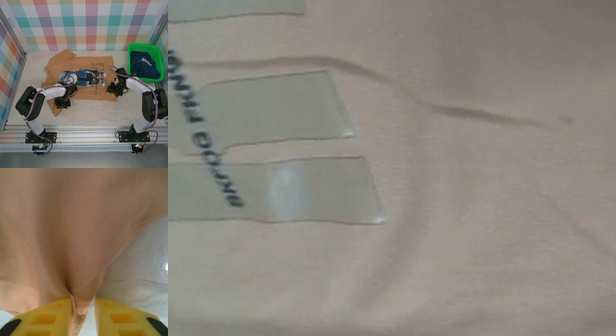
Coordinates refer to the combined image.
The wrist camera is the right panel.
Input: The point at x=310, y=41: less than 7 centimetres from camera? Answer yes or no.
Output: No
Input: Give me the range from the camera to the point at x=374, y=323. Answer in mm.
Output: 172 millimetres
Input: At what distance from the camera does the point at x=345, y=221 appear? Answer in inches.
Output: 6.2 inches
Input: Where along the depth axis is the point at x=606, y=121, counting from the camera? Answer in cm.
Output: 11.2 centimetres
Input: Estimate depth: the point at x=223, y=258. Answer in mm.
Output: 193 millimetres
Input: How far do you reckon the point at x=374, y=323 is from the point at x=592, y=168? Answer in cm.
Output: 7.7 centimetres
